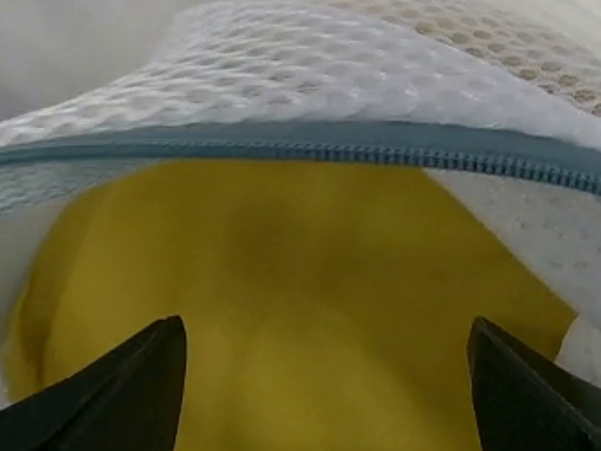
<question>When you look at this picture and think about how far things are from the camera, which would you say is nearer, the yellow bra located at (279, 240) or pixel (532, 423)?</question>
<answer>pixel (532, 423)</answer>
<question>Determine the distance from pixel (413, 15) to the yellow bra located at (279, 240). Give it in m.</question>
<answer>0.073</answer>
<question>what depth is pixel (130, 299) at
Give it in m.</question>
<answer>0.210</answer>
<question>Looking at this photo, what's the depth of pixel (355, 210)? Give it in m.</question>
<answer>0.197</answer>
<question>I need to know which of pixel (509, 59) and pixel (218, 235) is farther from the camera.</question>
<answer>pixel (218, 235)</answer>
